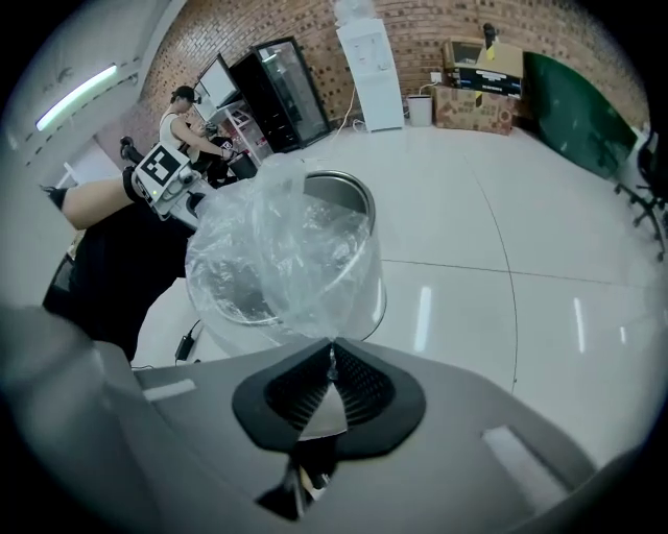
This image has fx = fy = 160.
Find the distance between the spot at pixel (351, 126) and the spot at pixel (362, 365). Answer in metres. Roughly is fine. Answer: A string stretched from the spot at pixel (351, 126) to the spot at pixel (362, 365) would measure 1.91 metres.
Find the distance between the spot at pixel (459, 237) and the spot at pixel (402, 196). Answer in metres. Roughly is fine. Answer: A string stretched from the spot at pixel (459, 237) to the spot at pixel (402, 196) would measure 0.27 metres.
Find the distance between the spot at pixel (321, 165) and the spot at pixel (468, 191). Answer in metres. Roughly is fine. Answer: A string stretched from the spot at pixel (321, 165) to the spot at pixel (468, 191) would measure 0.85 metres.
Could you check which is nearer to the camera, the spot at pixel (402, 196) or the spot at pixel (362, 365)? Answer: In the comparison between the spot at pixel (402, 196) and the spot at pixel (362, 365), the closer to the camera is the spot at pixel (362, 365).
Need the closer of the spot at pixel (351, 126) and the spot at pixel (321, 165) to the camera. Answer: Comparing how far the spot at pixel (351, 126) and the spot at pixel (321, 165) are from the camera, the nearer is the spot at pixel (321, 165).
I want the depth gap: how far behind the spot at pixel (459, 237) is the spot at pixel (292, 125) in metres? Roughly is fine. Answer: Relative to the spot at pixel (459, 237), the spot at pixel (292, 125) is further back by 0.78 metres.
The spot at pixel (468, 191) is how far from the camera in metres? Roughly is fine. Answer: The camera depth at the spot at pixel (468, 191) is 0.48 metres.
